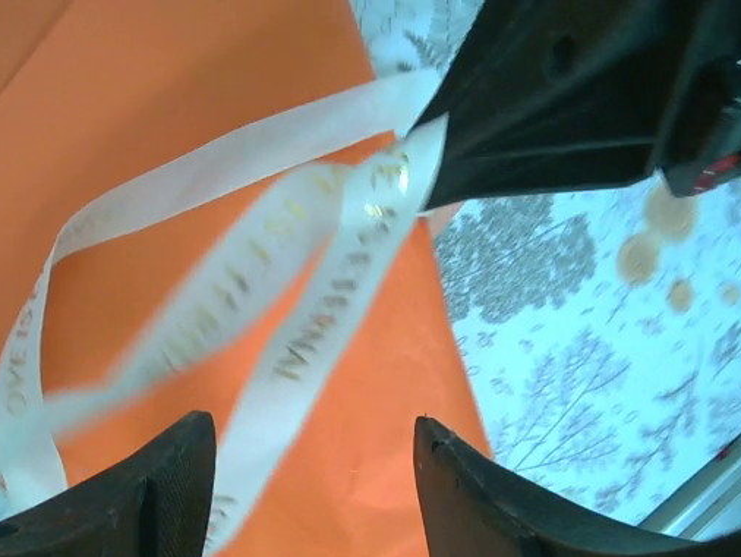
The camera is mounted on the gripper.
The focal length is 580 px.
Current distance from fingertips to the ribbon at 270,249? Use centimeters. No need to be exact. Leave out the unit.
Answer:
5
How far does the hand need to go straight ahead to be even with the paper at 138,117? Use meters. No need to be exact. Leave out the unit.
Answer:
0.16
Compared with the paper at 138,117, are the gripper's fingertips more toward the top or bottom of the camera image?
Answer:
bottom
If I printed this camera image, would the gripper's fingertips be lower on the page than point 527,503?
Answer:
no
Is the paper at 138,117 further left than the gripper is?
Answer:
yes
